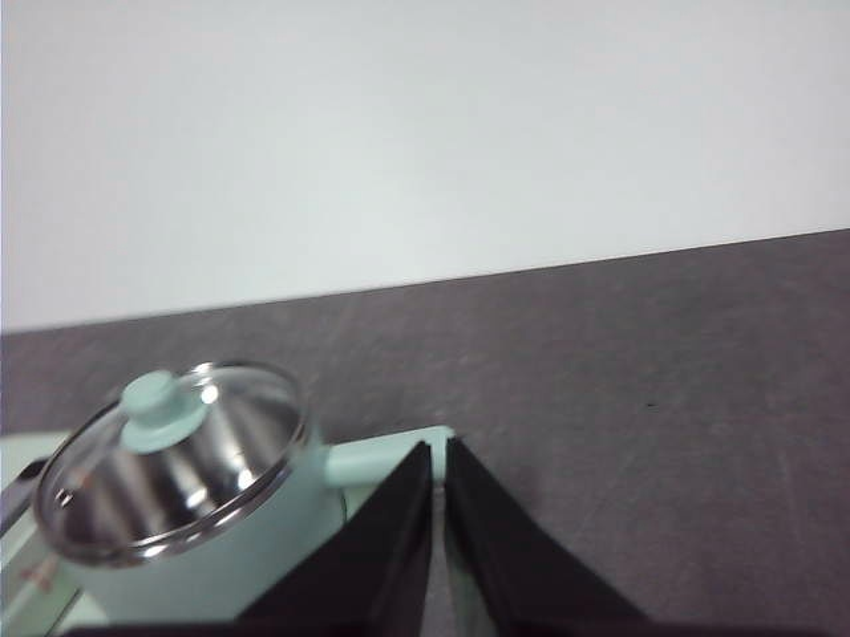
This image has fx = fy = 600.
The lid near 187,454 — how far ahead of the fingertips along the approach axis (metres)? 0.207 metres from the fingertips.
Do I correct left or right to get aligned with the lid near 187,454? Left, as far as I can tell.
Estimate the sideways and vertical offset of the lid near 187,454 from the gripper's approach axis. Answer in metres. It's 0.151 metres left and 0.139 metres down in the gripper's frame.
